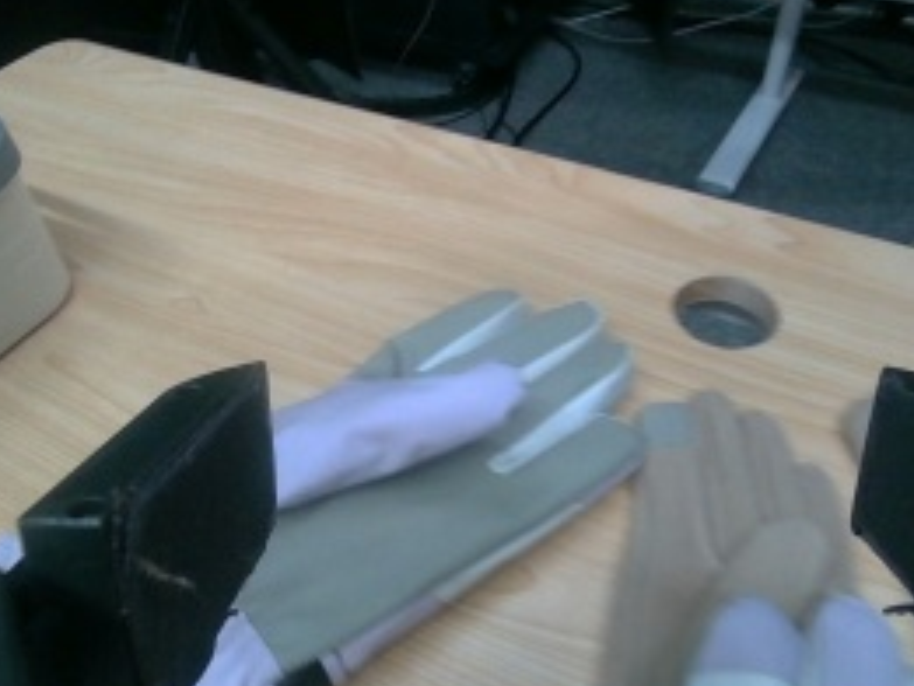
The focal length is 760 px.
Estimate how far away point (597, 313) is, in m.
0.340
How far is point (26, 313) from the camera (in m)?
0.362
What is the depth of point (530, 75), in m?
1.732
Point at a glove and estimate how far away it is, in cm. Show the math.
Pixel: (383, 547)
Endpoints: (283, 410), (431, 613)
Size in pixels = sqrt((431 - 283)^2 + (613 - 410)^2) = 251 px
Actual size ≈ 9.2 cm
Distance from the camera = focal length * actual size / size in pixels = 760 * 9.2 / 251 = 27.9 cm
